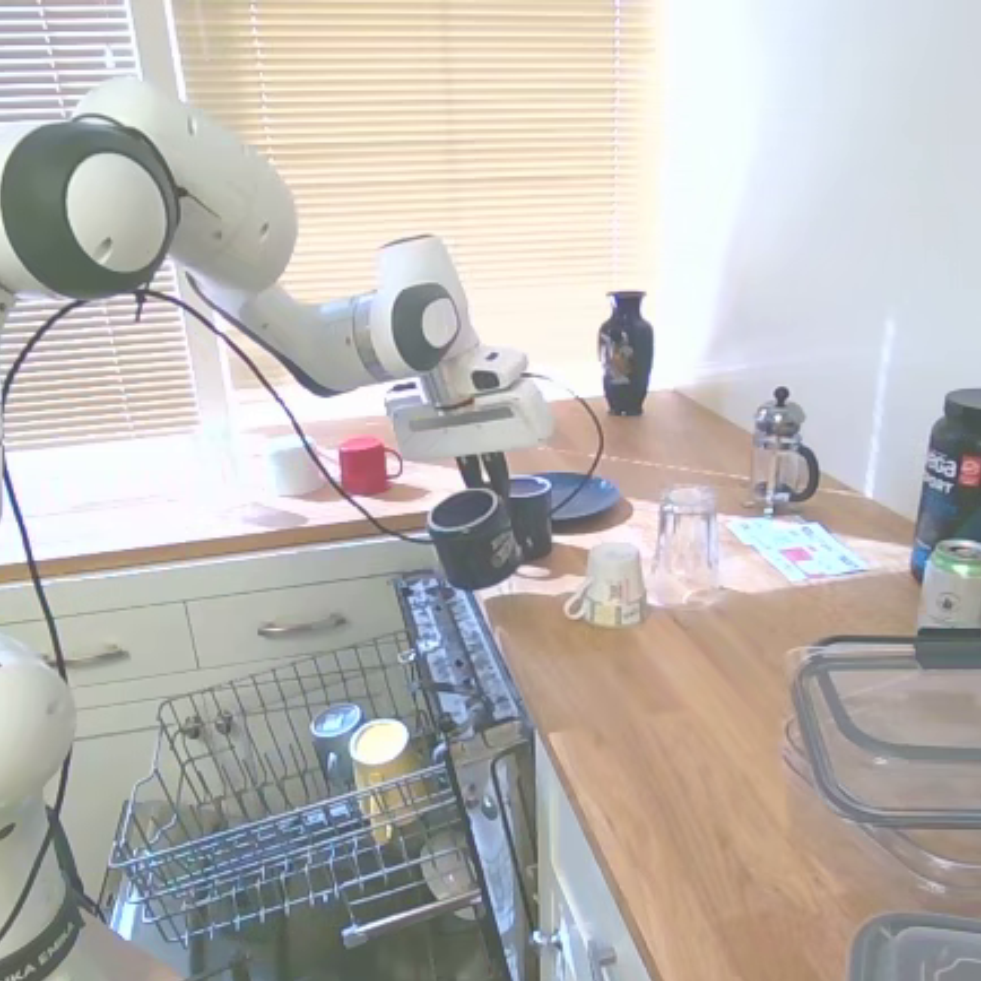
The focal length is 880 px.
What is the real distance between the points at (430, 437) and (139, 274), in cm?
52.7
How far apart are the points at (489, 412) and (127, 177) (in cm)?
53.1
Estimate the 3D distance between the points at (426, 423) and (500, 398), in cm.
11.6
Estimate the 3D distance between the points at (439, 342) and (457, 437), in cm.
16.6
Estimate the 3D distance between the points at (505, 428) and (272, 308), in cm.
29.2
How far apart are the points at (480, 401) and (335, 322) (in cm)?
18.6
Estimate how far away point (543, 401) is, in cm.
100.4
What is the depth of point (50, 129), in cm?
53.0
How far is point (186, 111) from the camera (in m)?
0.641
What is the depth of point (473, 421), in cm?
102.8
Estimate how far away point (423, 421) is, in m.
1.062
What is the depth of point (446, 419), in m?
1.046
